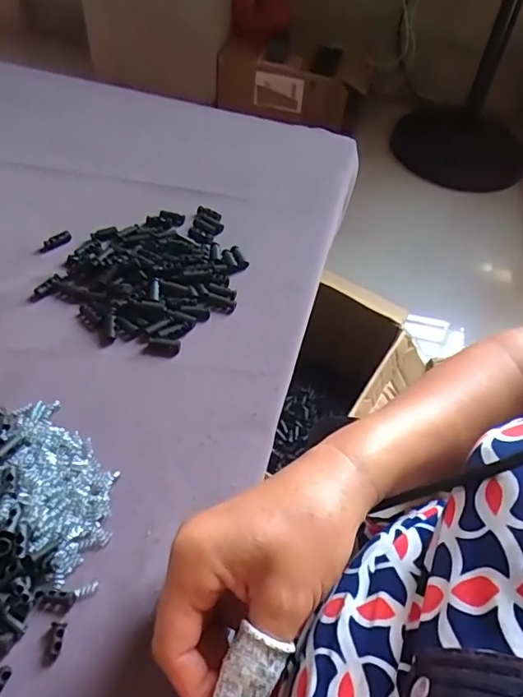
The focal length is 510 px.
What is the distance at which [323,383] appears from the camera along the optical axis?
102.0 cm

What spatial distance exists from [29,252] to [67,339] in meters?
0.114

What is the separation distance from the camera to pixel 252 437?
35.6 cm

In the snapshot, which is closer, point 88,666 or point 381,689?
point 381,689

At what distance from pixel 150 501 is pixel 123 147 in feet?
1.743

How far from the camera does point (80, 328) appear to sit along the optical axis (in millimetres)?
407

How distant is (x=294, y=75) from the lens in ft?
4.718

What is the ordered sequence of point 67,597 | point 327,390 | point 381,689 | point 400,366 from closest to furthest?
point 381,689 < point 67,597 < point 400,366 < point 327,390

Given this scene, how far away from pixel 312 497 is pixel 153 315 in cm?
22.3

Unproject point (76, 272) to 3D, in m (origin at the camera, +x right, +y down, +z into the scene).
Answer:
(-0.158, -0.065, 0.438)

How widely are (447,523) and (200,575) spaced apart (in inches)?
4.44

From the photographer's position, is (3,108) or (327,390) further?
(327,390)

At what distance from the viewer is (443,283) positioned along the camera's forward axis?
1.453 metres

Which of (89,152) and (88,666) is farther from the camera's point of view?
(89,152)

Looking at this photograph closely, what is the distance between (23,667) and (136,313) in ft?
0.789

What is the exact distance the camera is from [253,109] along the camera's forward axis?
171.9 centimetres

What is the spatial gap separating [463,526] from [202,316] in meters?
0.265

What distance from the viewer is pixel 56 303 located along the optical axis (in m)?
0.422

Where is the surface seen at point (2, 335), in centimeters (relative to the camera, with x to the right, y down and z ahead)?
(-19.9, -1.0, 39.7)

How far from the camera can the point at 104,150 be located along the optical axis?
2.310 ft

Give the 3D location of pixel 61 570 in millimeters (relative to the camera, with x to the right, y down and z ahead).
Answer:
(-113, 125, 290)

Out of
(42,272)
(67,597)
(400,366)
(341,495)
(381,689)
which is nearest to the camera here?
(381,689)

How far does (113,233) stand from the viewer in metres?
0.474
